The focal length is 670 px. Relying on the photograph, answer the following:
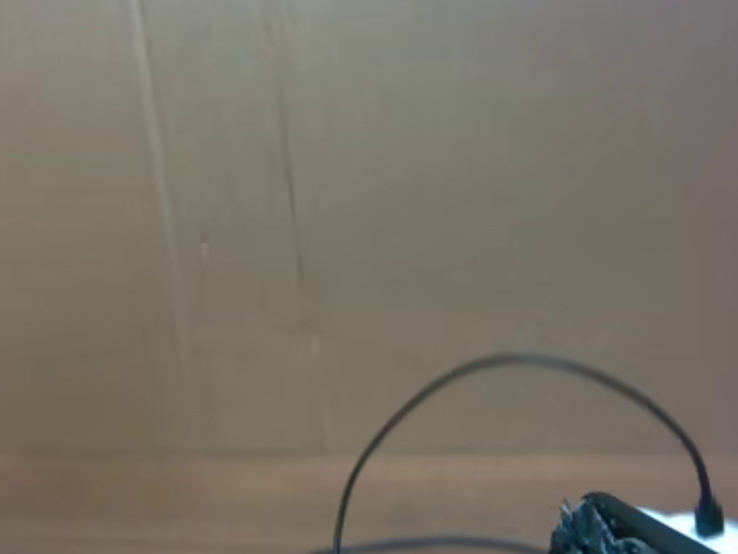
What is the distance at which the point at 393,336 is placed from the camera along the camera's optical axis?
65.0 cm

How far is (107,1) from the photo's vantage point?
625mm

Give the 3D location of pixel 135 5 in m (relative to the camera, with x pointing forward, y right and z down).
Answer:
(0.621, -0.227, -0.267)

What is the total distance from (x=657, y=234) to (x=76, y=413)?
24.23 inches

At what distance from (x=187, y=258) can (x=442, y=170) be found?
0.876 ft

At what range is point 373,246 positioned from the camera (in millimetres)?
637

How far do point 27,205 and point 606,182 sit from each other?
1.887 ft

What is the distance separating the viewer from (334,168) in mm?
627

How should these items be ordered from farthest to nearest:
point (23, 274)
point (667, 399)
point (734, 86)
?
point (23, 274), point (667, 399), point (734, 86)

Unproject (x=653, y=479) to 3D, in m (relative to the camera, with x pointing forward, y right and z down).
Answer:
(0.588, 0.228, 0.166)

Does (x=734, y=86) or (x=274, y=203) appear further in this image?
(x=274, y=203)

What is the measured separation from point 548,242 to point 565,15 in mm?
187

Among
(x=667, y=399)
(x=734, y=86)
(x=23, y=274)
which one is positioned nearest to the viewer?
(x=734, y=86)

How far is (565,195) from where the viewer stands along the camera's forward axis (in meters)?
0.604

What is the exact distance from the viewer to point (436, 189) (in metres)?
0.618

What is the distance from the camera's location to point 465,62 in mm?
593

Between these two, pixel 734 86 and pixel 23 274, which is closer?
pixel 734 86

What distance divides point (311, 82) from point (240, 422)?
0.352 meters

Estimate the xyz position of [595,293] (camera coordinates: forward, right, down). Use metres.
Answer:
(0.616, 0.192, 0.014)

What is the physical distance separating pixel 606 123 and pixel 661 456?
0.291 metres

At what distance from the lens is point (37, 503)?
61.4cm

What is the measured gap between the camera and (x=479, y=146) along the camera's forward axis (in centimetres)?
60.5

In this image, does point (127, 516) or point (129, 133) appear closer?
point (127, 516)
